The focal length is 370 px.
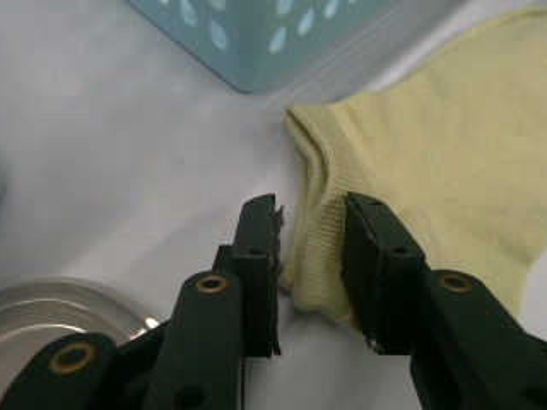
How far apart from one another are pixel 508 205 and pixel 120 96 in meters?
0.139

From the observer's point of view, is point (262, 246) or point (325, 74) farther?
point (325, 74)

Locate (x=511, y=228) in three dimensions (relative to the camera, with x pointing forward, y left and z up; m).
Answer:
(0.112, -0.072, -0.007)

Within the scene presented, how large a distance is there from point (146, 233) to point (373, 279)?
71 millimetres

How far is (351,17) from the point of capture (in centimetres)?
16.2

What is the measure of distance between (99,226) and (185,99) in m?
0.056

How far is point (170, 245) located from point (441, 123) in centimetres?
10.5

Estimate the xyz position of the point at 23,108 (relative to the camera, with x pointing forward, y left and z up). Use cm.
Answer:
(12.9, 8.7, 3.4)

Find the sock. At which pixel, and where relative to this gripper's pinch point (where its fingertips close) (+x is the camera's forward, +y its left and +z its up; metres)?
(458, 146), offset (0.020, -0.056, 0.023)

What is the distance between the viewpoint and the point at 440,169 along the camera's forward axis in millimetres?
123

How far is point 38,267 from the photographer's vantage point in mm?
106

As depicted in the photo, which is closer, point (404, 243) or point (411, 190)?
point (404, 243)

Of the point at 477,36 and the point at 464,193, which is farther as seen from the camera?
the point at 477,36

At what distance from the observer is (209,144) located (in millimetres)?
132

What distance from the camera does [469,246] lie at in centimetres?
10.7

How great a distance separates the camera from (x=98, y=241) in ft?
0.365

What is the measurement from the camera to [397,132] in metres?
0.129

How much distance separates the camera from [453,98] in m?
0.144
